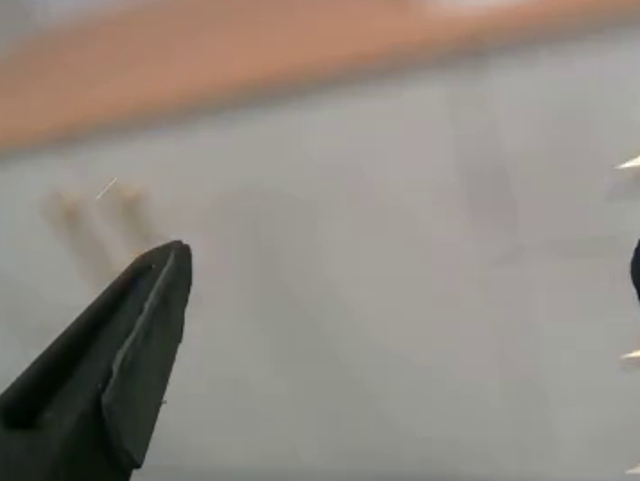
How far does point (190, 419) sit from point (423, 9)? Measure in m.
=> 0.668 metres
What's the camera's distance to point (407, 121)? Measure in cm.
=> 48.7 centimetres from the camera.
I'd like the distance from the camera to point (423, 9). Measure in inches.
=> The camera is 18.0 inches from point (423, 9).
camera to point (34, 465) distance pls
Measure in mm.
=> I'd estimate 74 millimetres.
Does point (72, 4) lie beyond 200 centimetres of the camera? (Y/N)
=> N
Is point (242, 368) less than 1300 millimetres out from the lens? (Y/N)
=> Y
